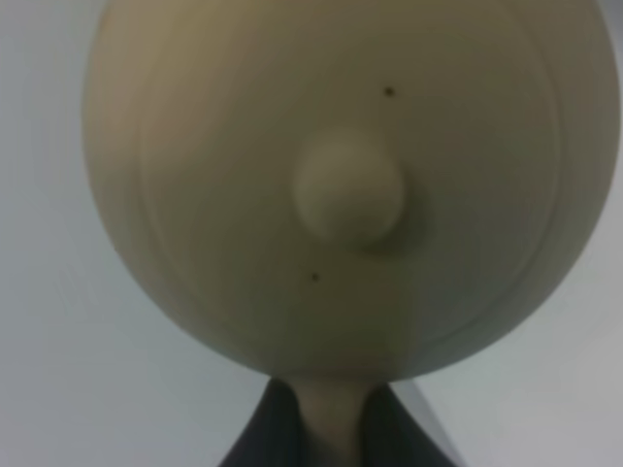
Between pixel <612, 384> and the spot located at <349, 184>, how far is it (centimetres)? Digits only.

25.9

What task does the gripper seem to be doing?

It seems to be gripping or reaching for a round beige object by the narrow part sticking out of it.

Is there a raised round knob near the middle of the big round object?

Yes, there is.

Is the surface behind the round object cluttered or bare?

Mostly bare

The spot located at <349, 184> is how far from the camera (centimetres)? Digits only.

8.7

